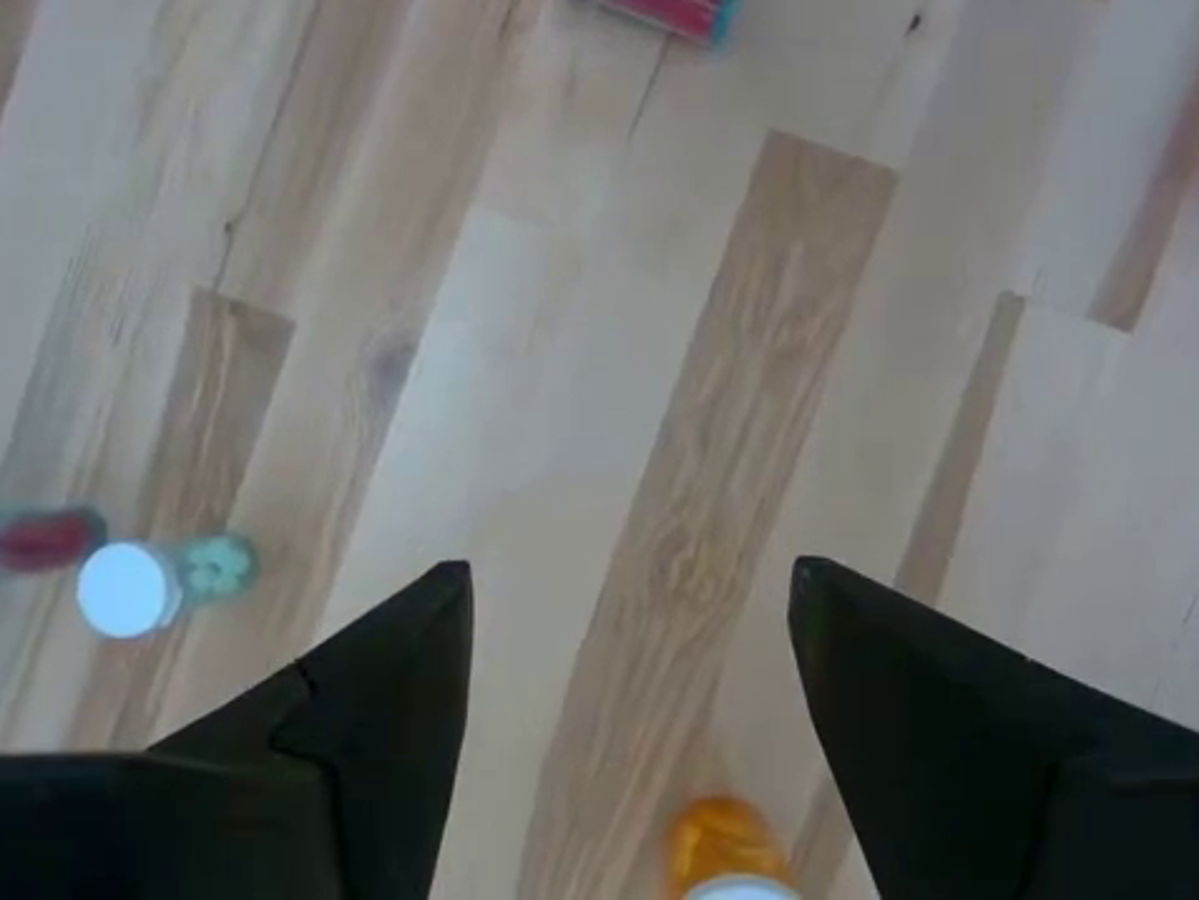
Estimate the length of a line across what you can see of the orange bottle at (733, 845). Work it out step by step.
True size ≈ 3.7 cm
Endpoints: (664, 845), (780, 845)
Size in the image = 780 - 664 = 116 px
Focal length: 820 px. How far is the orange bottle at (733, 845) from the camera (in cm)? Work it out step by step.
Distance from the camera = focal length * true size / size in the image = 820 * 3.7 / 116 = 26.2 cm
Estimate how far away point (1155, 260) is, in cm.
26.2
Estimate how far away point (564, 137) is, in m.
0.278
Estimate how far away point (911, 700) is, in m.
0.076
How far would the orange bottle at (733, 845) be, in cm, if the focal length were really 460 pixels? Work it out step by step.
Distance from the camera = focal length * true size / size in the image = 460 * 3.7 / 116 = 14.7 cm
